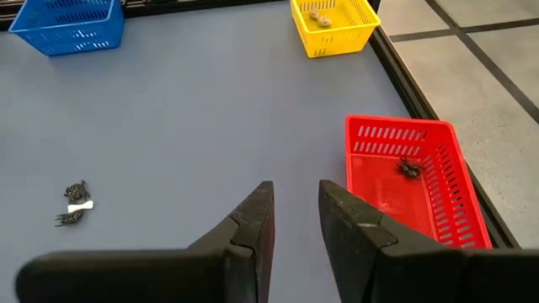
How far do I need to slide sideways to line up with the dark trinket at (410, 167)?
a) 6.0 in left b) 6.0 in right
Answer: b
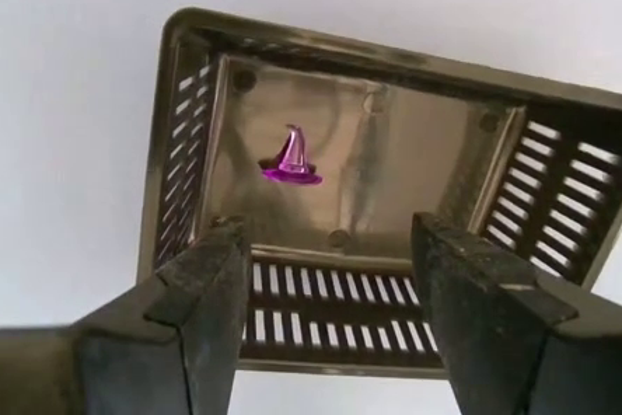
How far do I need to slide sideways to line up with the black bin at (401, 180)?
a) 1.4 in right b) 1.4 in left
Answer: a
